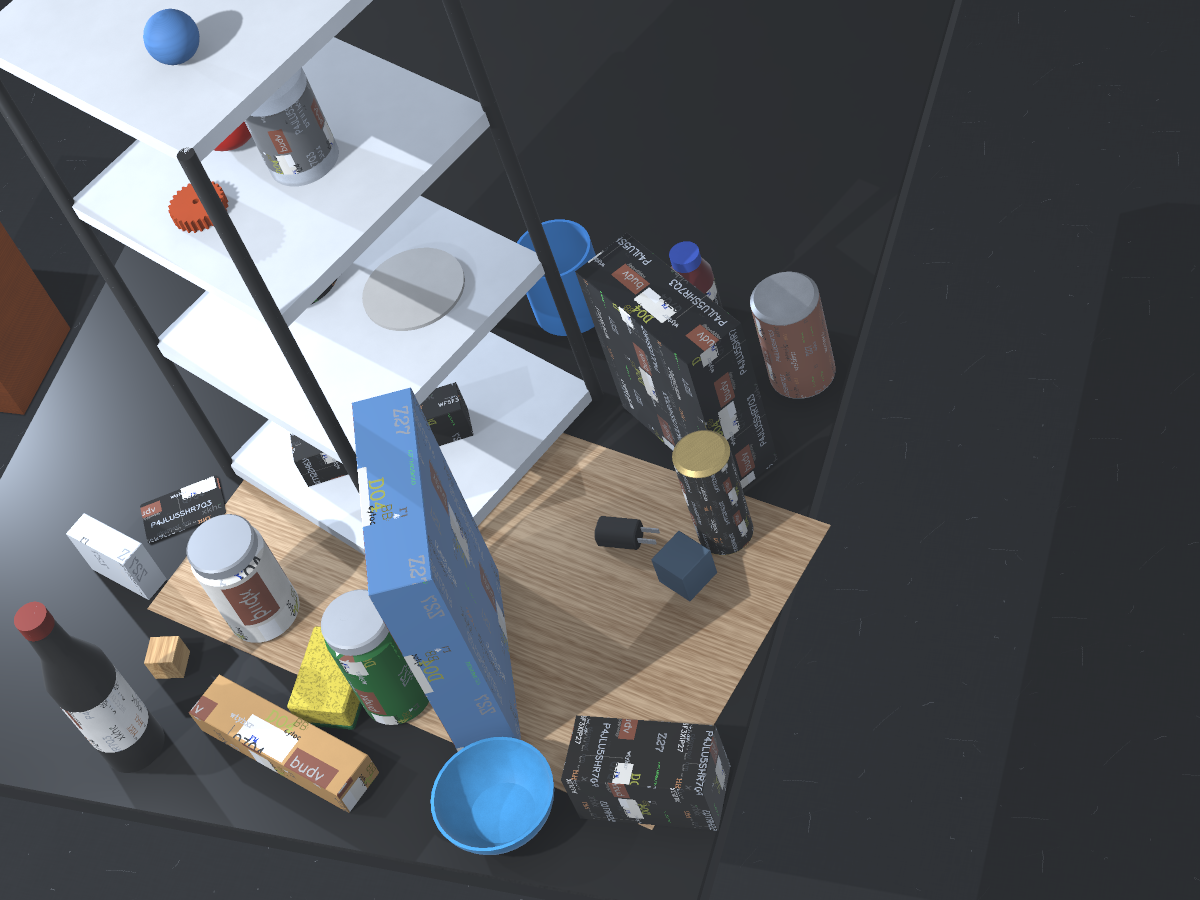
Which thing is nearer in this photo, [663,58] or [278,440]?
[278,440]

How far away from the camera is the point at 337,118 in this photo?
1.872m

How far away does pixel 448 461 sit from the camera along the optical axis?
212.4 cm

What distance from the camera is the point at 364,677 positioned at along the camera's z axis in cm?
189.7

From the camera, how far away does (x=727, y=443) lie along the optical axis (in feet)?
6.272

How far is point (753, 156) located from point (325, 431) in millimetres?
680

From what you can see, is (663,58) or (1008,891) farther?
(1008,891)

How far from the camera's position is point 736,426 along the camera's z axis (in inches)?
77.78

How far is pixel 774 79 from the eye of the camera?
93.24 inches

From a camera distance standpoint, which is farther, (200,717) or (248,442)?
(248,442)

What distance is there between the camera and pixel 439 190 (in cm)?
238.4

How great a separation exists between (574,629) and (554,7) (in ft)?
2.881

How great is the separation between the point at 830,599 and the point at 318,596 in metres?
1.094

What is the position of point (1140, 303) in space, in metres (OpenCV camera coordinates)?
(0.808, -0.219, 3.179)

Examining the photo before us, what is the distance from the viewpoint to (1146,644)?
2.837 meters

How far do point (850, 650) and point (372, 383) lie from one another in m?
1.186

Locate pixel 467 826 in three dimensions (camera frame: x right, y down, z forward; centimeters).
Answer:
(-11.7, 33.3, 188.0)
